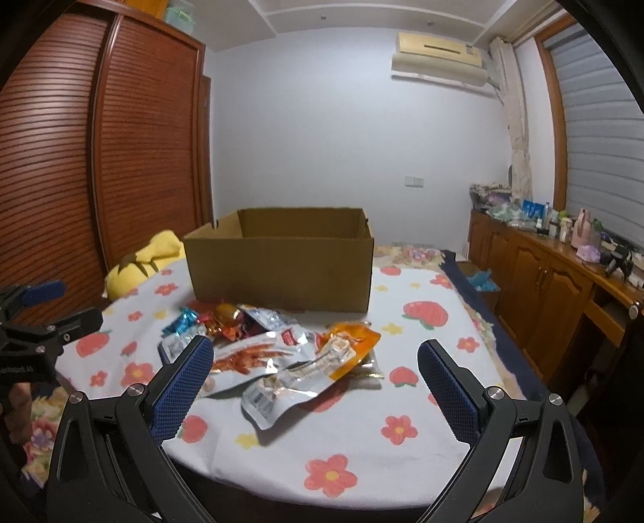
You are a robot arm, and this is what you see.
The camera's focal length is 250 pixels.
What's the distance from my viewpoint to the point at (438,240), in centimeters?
213.8 centimeters.
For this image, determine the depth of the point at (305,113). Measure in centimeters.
190.6 centimeters.
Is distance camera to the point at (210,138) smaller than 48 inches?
Nope.
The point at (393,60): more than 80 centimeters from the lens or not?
Yep.
